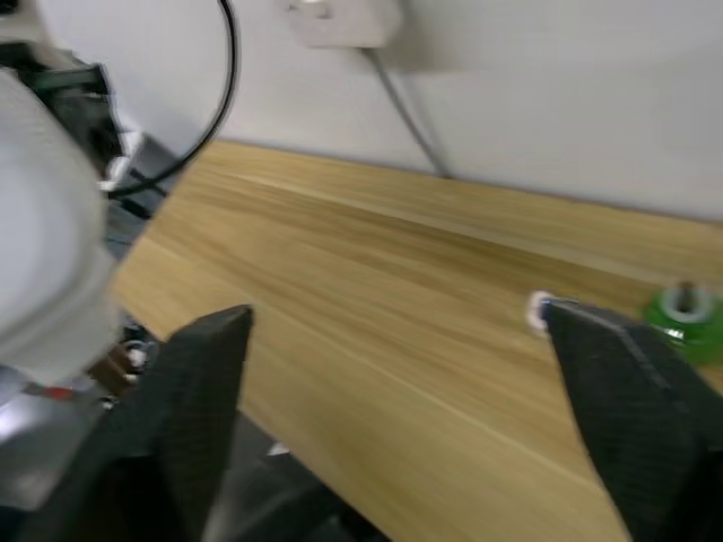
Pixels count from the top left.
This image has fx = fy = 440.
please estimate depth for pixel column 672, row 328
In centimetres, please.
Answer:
25.7
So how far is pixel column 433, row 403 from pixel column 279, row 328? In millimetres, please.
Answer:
180
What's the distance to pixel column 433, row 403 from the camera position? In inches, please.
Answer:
12.8
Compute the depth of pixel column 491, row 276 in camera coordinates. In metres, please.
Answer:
0.354
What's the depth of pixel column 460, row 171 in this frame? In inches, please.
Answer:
18.2
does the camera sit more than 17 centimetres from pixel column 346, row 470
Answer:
Yes
